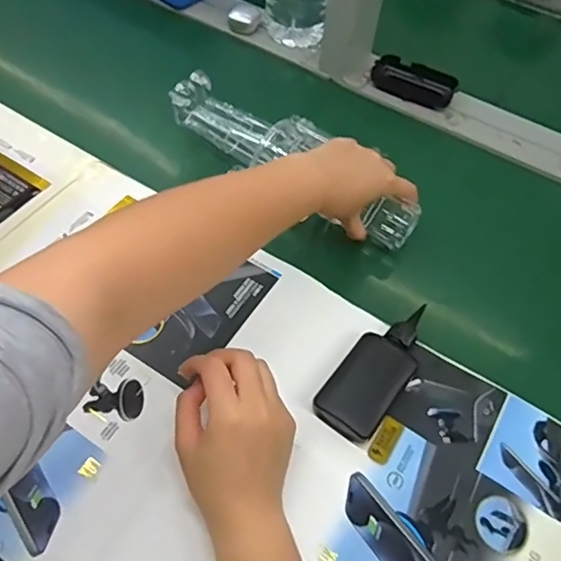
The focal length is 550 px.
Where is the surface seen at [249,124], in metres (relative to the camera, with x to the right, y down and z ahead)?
(-0.035, -0.177, 0.624)

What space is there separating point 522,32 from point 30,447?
0.996 metres

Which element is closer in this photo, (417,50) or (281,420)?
(281,420)

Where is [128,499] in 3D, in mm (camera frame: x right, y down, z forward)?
(-116, 168, 417)

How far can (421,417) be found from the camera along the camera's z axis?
1.557 feet

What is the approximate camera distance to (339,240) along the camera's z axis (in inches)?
23.96

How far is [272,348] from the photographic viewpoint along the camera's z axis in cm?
49.6

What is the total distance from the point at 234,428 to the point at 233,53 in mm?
673

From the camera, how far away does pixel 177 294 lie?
366 millimetres

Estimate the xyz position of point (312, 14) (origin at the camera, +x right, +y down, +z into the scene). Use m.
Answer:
(0.043, -0.362, 0.746)

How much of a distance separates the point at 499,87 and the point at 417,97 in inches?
15.44

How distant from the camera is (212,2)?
0.834 m

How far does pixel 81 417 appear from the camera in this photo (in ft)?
1.475

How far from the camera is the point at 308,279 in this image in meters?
0.541

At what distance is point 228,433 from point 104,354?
9.6 centimetres

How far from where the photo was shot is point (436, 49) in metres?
1.006

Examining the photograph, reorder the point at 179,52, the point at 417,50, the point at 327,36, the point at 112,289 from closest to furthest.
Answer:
the point at 112,289, the point at 327,36, the point at 179,52, the point at 417,50

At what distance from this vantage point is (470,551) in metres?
0.416

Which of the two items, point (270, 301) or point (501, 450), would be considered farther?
point (270, 301)

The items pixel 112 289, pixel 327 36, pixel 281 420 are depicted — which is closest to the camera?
pixel 112 289

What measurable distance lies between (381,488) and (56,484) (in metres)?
0.255

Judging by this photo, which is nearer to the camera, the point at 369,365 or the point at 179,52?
the point at 369,365

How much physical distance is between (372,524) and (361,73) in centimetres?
57.0
